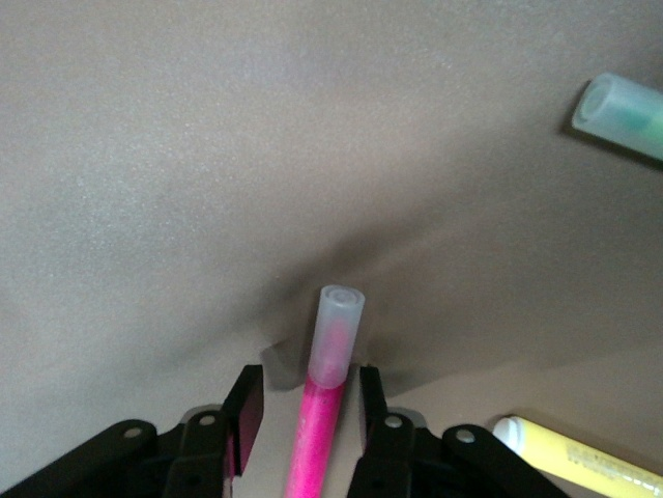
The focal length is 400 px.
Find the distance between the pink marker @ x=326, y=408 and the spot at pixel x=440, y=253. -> 72 millimeters
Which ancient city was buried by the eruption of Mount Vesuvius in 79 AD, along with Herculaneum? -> Pompeii was buried by that eruption.
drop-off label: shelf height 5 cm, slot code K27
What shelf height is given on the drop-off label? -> 5 cm
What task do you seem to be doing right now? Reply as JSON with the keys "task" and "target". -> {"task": "picking up or placing a marker", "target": "pink marker"}
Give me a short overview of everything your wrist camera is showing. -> Three brightly coloured markers or highlighters lie on a plain greyish surface, one pink, one yellow and one with a greenish tint. The black jaws of the gripper are at the bottom, on either side of the pink one. Soft shadows fall across the surface.
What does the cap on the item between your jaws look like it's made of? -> It looks like translucent plastic.
